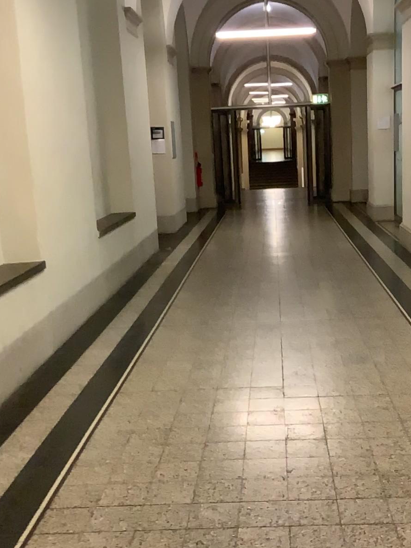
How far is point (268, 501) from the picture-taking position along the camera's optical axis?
3039 millimetres

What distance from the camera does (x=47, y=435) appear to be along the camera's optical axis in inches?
154

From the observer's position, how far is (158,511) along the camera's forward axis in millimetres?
3020

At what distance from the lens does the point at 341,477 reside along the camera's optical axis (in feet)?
10.5

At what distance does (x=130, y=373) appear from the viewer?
4812mm

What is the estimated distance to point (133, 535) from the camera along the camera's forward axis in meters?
2.84

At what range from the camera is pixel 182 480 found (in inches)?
129

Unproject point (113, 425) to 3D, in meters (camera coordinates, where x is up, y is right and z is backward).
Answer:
(-0.81, -0.49, -3.96)

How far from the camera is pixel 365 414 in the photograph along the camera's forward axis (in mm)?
3877

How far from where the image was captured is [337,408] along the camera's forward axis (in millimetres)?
4006
